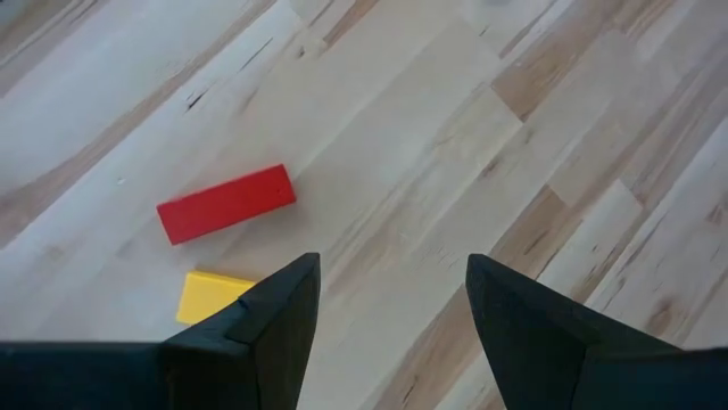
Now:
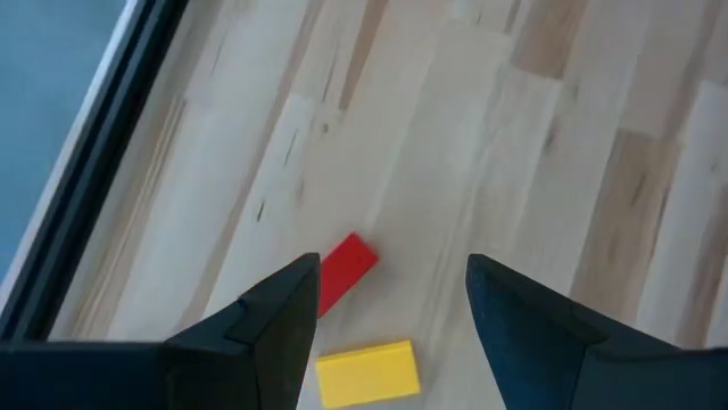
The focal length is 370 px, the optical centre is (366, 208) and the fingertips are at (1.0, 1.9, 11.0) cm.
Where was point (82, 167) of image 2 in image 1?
out of view
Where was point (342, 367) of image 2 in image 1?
[215, 288]
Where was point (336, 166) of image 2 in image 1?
[294, 95]
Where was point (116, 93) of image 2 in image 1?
out of view
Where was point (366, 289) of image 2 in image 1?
[270, 222]
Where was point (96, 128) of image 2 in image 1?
out of view
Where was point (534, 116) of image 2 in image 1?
[486, 141]
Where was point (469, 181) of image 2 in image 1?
[407, 172]
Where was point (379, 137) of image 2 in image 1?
[348, 89]
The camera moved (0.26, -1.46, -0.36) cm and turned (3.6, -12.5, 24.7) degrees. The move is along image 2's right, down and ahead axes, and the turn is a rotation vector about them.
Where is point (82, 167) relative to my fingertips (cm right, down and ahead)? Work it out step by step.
In image 1: out of view, so can't triangulate
Estimated depth ≈ 24.7 cm
Right of the camera ≈ -19.3 cm
Down from the camera ≈ -2.7 cm
Offset = (right, down, depth) − fingertips = (-19.3, -2.7, 24.7) − (1.0, 1.9, 11.0) = (-20.3, -4.6, 13.7) cm
Between the fingers? no
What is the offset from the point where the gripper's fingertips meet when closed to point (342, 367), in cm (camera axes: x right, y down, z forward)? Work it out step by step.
In image 1: (215, 288)
Lens distortion: small
With the camera's turn undone = (215, 288) rotated by (-3.6, 12.5, -24.7) degrees = (348, 345)
Shift in y = 345 − 367 = -22 px
Pixels from centre = 345 − 208 = 137 px
Depth = (focal length × move down − pixels from centre × move ahead) / shift = (370 × (-1.46) − 137 × (-0.36)) / (-22) = (-540.2 − (-49.32)) / (-22) = -490.88 / (-22) = 22.3 cm
Right of the camera = (x − centre x) × depth / focal length = (342 − 366) × 22.3 / 370 = -1.4 cm
Down from the camera = (y − centre y) × depth / focal length = (367 − 208) × 22.3 / 370 = 9.6 cm
Offset = (right, down, depth) − fingertips = (-1.4, 9.6, 22.3) − (1.0, 1.9, 11.0) = (-2.4, 7.7, 11.3) cm
Between the fingers? no
